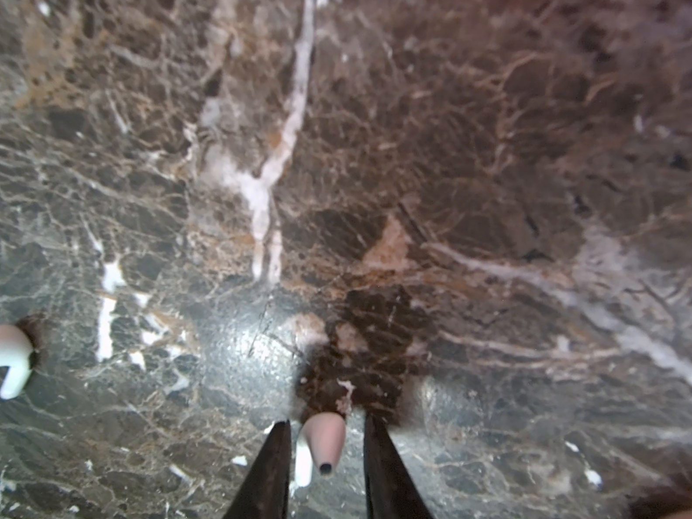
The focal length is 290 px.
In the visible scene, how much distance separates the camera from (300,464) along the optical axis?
10.4cm

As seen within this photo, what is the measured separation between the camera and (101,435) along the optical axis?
0.367 ft

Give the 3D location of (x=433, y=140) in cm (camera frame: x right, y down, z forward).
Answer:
(2.2, -2.8, 7.7)

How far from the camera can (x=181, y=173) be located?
8.4cm

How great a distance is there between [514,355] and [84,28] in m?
0.147

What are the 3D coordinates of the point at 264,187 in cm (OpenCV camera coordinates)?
(-2.3, -1.9, 8.3)

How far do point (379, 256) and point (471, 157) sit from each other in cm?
3.3

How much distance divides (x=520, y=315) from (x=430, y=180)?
0.144 ft

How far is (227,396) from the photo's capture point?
0.332 ft

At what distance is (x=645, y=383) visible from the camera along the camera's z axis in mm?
88

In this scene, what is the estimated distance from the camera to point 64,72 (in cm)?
7.9

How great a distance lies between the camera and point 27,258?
0.095 meters

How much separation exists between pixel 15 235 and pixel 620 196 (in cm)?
18.1

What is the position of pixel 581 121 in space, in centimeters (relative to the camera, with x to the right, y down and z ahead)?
(5.4, -3.0, 7.4)

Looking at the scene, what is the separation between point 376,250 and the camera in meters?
0.085

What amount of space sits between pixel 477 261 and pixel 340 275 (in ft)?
0.124

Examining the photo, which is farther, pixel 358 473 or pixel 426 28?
pixel 358 473

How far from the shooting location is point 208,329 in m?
0.095

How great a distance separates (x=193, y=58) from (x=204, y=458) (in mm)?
128

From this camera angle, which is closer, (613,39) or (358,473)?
(613,39)
